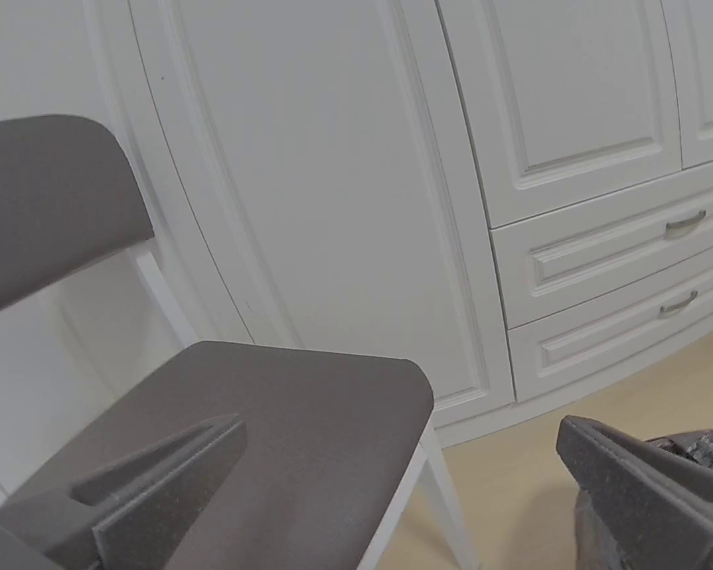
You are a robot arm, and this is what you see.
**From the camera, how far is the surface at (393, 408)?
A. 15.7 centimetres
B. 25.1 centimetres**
B

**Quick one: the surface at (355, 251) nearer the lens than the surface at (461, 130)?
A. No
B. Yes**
A

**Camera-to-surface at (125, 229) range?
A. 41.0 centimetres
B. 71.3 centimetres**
A

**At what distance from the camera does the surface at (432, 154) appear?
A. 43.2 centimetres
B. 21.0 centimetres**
A

